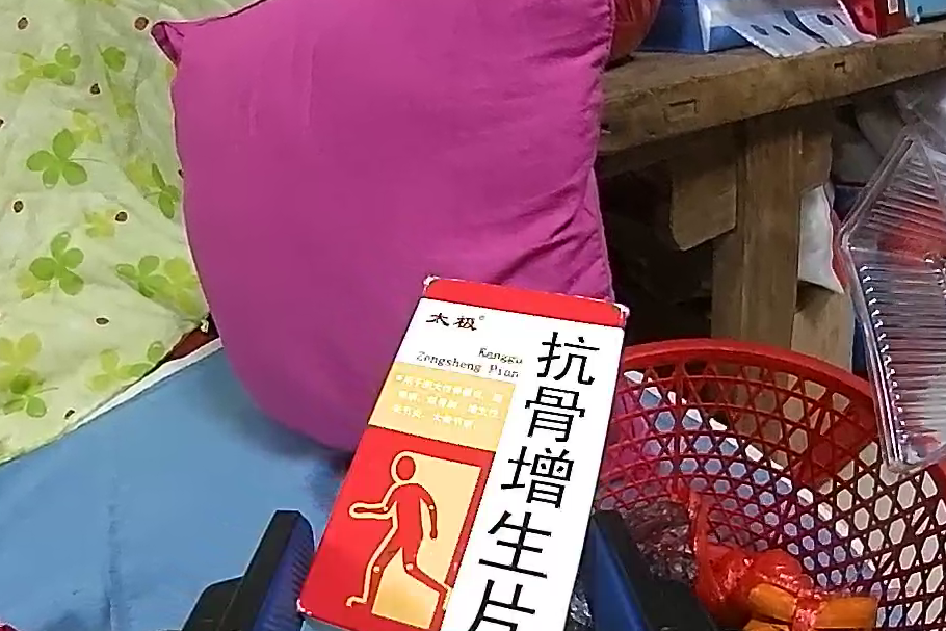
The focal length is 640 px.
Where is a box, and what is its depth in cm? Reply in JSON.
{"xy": [444, 564], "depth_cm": 10.6}
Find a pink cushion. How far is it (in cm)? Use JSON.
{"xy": [392, 124], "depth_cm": 31.6}
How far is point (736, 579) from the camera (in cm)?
29.7
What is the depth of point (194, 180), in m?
0.444
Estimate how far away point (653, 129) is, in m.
0.373
